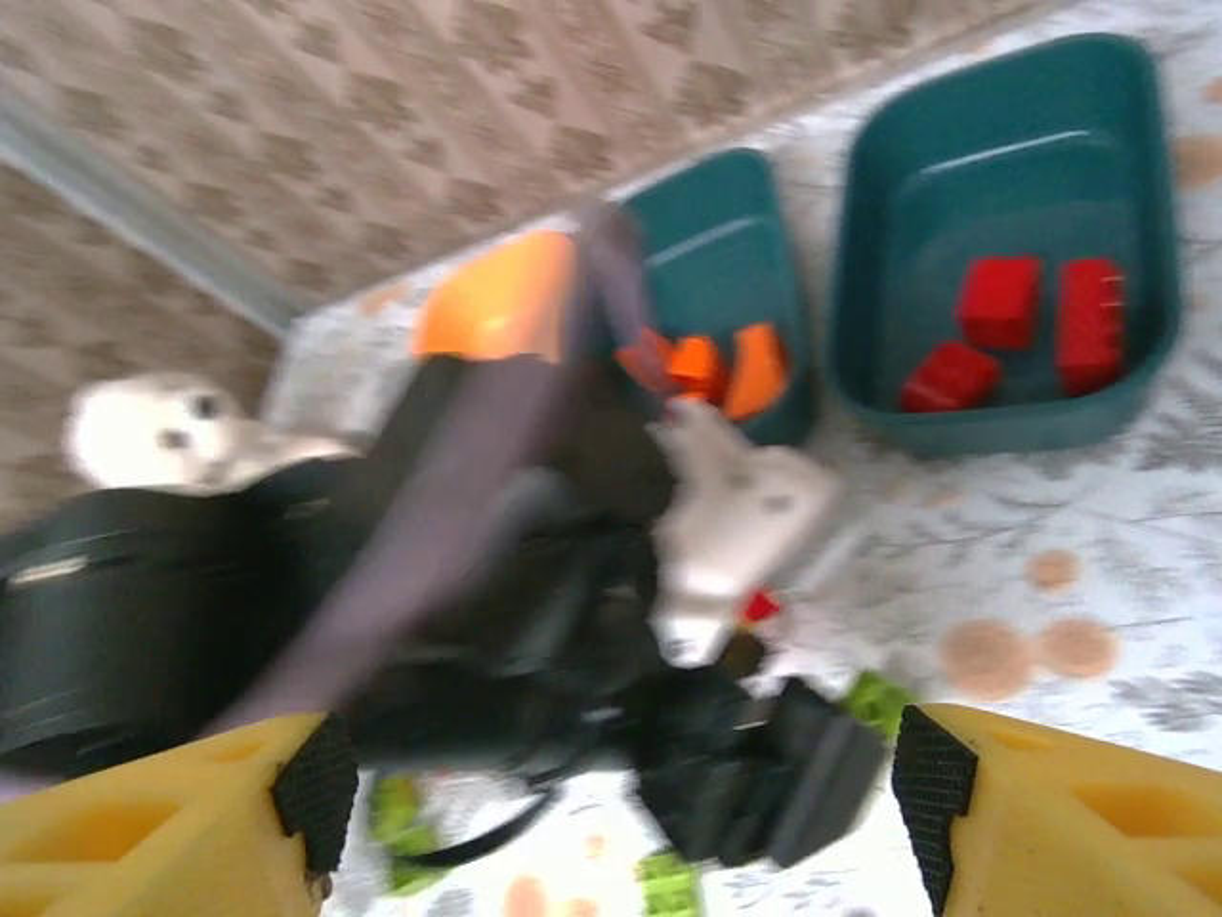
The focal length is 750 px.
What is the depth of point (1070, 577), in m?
0.355
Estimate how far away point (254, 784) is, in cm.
7.0
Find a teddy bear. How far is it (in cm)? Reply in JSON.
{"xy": [163, 430], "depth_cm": 59.5}
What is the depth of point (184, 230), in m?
0.876
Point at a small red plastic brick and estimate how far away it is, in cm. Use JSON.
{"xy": [999, 300], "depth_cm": 40.1}
